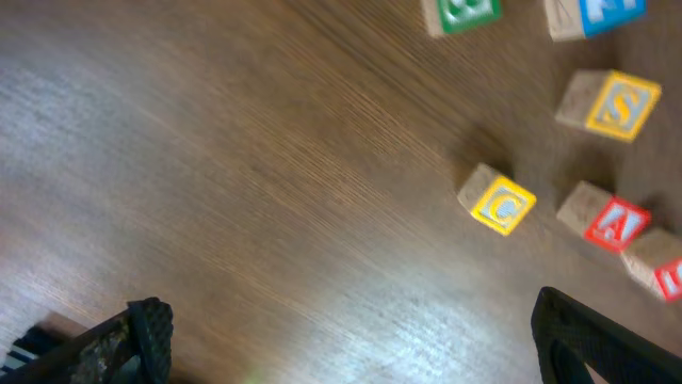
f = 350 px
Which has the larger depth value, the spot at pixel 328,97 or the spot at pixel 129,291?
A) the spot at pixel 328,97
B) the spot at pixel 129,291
B
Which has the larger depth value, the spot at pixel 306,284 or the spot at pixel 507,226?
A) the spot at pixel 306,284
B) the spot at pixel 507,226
A
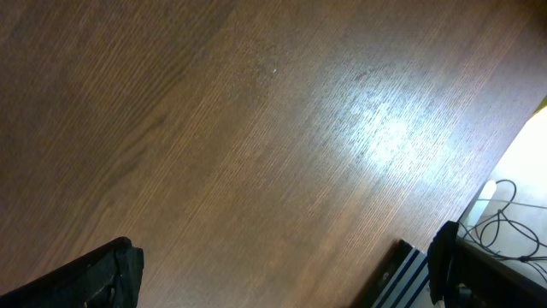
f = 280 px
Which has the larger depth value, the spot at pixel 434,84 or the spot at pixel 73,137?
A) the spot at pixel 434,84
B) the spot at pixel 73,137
A
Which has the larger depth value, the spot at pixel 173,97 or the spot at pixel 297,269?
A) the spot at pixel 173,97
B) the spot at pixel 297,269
B
